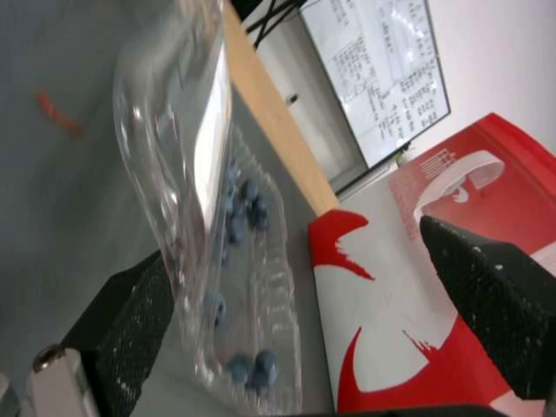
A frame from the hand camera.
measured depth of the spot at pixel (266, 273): 282 mm
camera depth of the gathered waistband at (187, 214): not visible
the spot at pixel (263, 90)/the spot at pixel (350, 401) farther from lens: the spot at pixel (263, 90)
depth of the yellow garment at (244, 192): can't see any yellow garment
